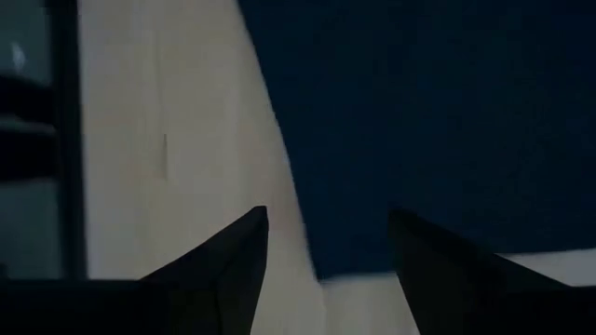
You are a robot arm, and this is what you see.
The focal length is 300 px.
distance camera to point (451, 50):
15.6 centimeters
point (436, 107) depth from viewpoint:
15.8 centimeters
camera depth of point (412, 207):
16.1 centimeters
